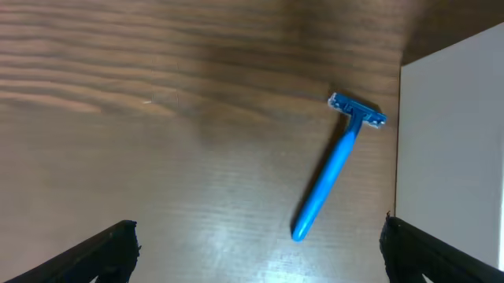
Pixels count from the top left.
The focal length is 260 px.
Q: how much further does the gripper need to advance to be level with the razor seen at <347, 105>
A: It's 10.8 centimetres.
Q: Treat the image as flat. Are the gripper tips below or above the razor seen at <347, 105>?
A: In the image, the gripper tips are below the razor seen at <347, 105>.
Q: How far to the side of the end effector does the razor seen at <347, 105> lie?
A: For the razor seen at <347, 105>: 6.9 centimetres to the right.
